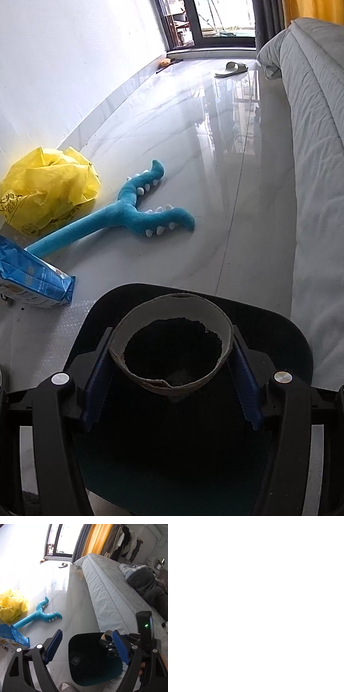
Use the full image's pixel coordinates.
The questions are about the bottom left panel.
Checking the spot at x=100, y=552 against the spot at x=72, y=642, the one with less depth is the spot at x=72, y=642.
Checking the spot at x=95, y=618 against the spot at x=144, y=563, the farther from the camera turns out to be the spot at x=144, y=563.
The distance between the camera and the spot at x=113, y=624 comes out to 13.9 inches.
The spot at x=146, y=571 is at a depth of 12.1 inches.
